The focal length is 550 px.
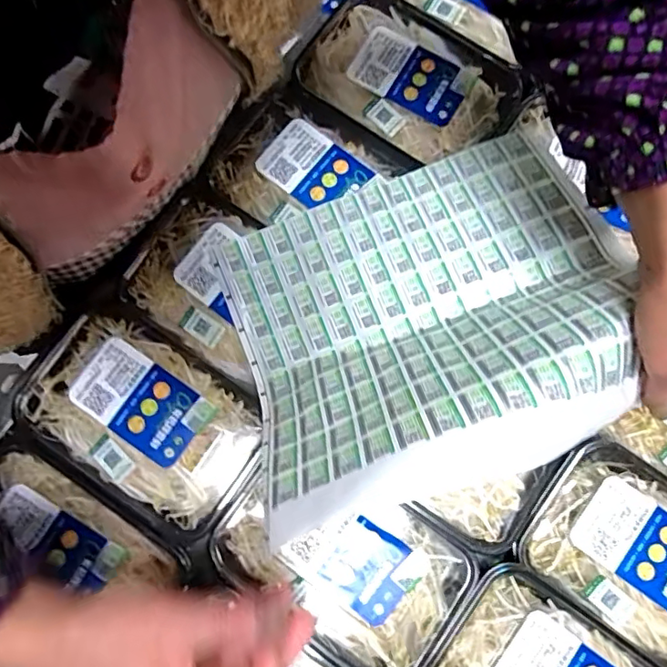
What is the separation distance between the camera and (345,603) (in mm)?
384

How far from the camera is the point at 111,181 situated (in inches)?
10.18

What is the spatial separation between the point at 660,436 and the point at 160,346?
393mm

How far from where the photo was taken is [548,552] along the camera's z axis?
0.405m

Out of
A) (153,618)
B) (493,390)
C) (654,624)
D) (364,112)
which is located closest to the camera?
(153,618)

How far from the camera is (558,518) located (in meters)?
0.411

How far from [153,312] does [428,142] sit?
0.895 feet

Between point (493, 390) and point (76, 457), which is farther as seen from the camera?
point (76, 457)

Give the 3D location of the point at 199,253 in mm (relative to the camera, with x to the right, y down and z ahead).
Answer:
(-108, -63, 441)

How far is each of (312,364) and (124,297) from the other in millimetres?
162

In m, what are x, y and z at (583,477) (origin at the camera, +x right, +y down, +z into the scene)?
(0.194, 0.112, 0.420)

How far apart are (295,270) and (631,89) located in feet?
0.806

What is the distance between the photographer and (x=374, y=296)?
0.414m

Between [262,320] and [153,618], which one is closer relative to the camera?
[153,618]

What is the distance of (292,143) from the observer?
1.539ft

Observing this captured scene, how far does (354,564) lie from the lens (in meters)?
0.391

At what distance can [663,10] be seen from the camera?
10.33 inches

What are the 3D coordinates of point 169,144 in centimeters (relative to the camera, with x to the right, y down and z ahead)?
(-8.3, -9.6, 28.4)

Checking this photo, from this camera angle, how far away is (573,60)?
11.27 inches

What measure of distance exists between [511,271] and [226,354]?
224mm

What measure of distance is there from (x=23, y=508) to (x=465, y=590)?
1.079 feet

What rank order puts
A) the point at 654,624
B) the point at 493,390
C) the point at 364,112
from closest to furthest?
the point at 493,390 → the point at 654,624 → the point at 364,112
